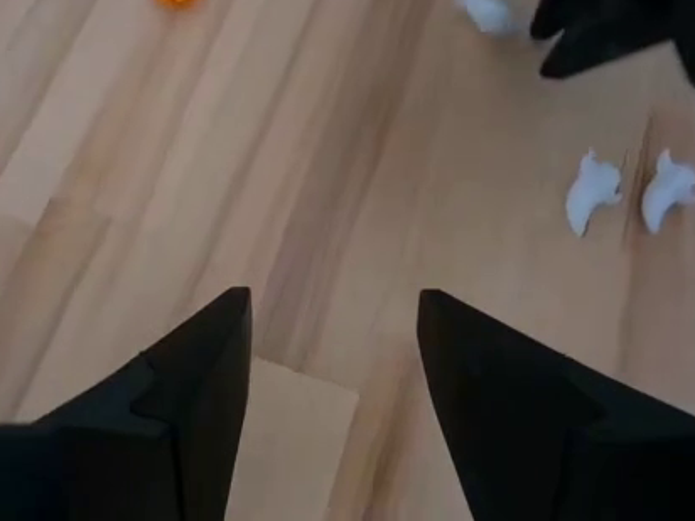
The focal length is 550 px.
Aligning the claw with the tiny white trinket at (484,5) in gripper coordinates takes 8.0 cm right and 6.4 cm up.
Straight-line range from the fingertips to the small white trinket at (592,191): 16.6 cm.
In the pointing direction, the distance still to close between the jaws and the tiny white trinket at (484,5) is 18.5 cm.
